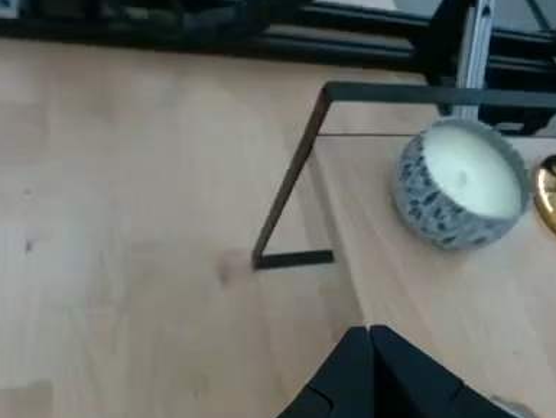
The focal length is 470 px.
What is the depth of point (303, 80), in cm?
46.4
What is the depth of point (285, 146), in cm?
41.9
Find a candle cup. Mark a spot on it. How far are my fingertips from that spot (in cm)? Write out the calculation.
Where the fingertips would meet: pixel (363, 342), depth ≈ 11.0 cm
Candle cup: pixel (452, 224), depth ≈ 20.4 cm
Ahead = object depth - fingertip depth = 20.4 - 11.0 = 9.4 cm
Right of the fingertips ≈ 4.8 cm
Down from the fingertips ≈ -3.5 cm
Distance = √(ahead² + right² + down²) = √(9.4² + 4.8² + (-3.5)²) = 11.1 cm
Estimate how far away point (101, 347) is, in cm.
30.0
